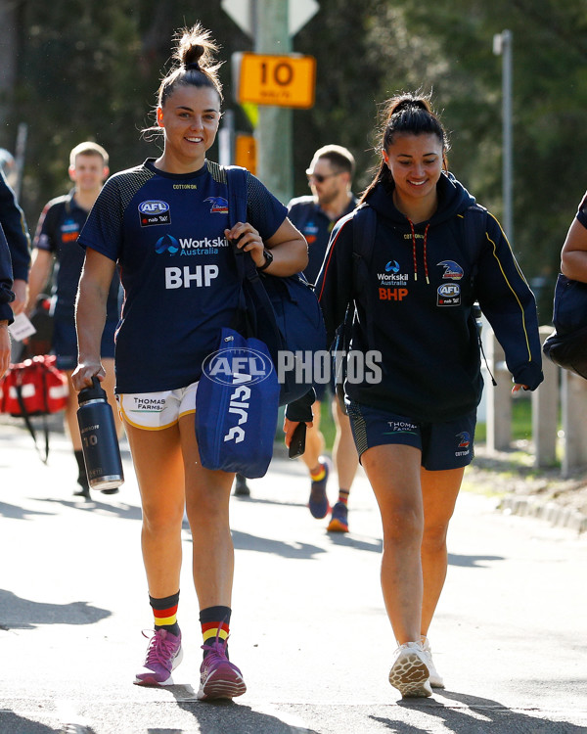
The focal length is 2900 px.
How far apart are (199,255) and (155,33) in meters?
48.6

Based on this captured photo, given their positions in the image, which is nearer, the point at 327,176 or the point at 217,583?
the point at 217,583

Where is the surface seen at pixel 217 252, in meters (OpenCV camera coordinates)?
(-0.25, -0.38, 9.64)

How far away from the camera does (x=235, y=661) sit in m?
10.9

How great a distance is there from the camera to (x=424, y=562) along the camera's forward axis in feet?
34.5

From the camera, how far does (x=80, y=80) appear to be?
62.0 m

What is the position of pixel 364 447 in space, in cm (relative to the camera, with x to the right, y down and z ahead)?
(25, 28, 1019)

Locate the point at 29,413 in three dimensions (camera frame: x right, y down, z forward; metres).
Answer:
(-1.88, 0.33, 20.62)

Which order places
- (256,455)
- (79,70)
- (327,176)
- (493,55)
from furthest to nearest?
(79,70)
(493,55)
(327,176)
(256,455)

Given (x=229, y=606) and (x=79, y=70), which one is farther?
(x=79, y=70)

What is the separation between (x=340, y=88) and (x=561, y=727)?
164 ft

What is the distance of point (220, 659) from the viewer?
9.20m

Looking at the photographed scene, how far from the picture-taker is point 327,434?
34.3 metres

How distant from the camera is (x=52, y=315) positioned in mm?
20234

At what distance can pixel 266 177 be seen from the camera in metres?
28.5

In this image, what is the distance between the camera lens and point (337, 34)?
57.7m

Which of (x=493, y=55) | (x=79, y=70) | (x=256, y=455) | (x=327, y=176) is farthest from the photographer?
(x=79, y=70)

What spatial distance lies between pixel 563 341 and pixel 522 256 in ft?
147

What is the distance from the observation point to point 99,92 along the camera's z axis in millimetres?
61969

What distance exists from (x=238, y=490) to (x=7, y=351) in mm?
11275

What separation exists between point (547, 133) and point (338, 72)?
9.15 m

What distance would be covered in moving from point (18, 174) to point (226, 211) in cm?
2844

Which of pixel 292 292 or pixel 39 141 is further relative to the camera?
pixel 39 141
